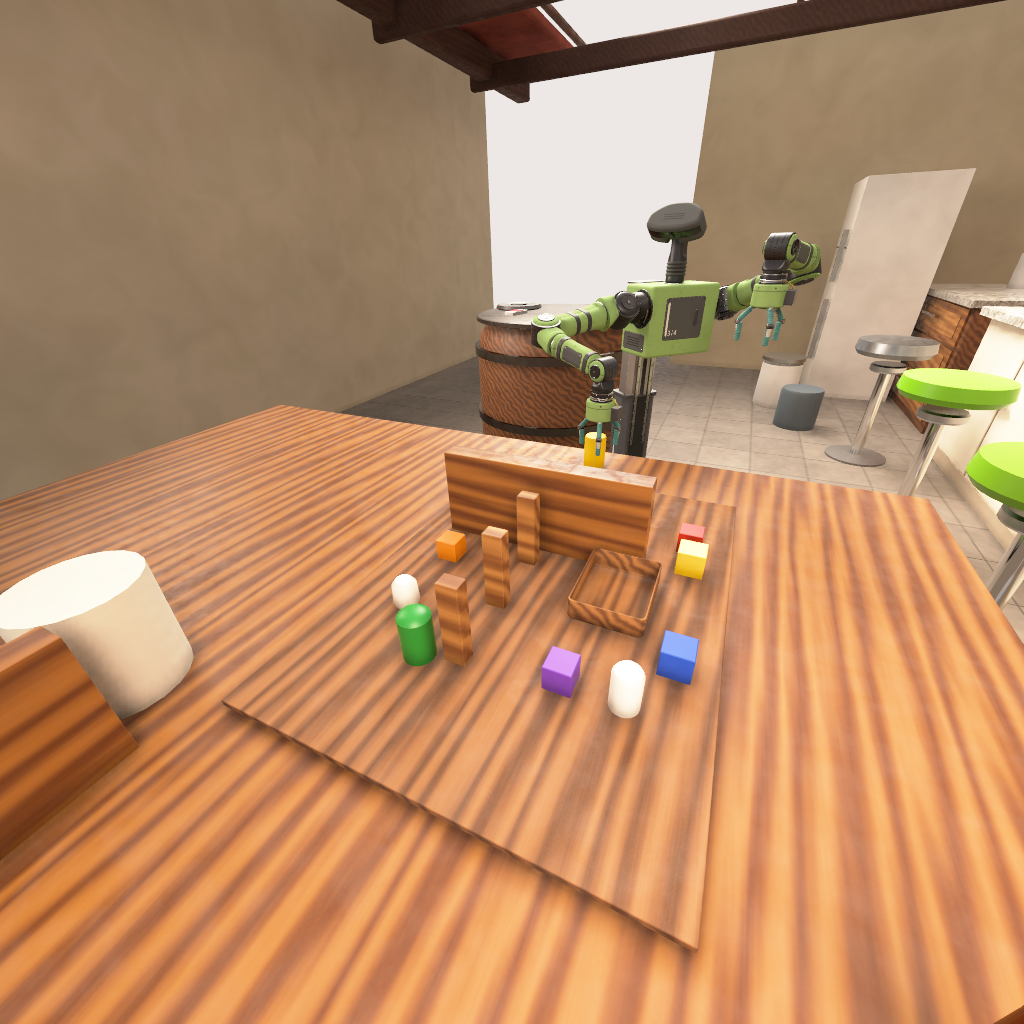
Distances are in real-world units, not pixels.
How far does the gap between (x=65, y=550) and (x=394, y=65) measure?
18.068 ft

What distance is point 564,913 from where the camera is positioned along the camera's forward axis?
0.49 meters

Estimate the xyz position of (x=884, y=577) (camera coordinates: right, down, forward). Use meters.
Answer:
(0.777, 0.137, 0.952)

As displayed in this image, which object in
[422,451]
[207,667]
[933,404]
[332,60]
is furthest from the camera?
[332,60]

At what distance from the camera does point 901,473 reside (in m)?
3.12

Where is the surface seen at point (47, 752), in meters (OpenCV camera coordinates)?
(-0.574, 0.297, 0.563)

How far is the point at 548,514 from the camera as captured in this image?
0.98 meters

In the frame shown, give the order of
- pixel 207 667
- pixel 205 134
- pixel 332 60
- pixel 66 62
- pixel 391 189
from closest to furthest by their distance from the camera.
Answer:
pixel 207 667 < pixel 66 62 < pixel 205 134 < pixel 332 60 < pixel 391 189

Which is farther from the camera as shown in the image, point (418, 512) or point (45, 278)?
point (45, 278)

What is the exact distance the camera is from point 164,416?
10.433ft

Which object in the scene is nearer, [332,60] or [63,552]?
[63,552]

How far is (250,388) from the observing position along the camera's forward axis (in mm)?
3714

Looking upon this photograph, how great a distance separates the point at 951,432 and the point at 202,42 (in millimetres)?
5629

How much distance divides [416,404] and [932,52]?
221.04 inches

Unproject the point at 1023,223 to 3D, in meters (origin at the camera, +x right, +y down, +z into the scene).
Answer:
(4.790, -2.701, 4.271)

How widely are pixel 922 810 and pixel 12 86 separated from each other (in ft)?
13.96

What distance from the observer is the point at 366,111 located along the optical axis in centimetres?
422.0

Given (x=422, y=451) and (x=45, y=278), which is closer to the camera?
(x=422, y=451)

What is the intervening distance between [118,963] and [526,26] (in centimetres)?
641.9

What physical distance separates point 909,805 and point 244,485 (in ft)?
5.34

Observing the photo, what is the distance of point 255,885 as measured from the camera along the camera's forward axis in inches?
20.24

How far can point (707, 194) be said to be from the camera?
5.14 m

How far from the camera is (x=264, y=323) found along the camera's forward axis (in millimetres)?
3715
